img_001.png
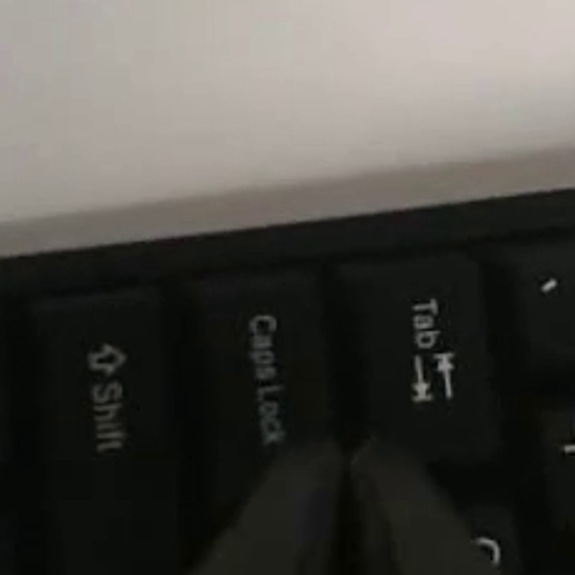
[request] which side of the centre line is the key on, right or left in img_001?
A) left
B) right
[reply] B) right
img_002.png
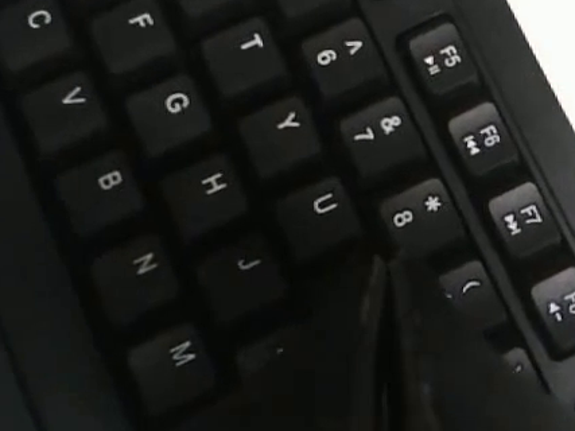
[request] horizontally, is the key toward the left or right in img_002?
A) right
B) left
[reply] B) left
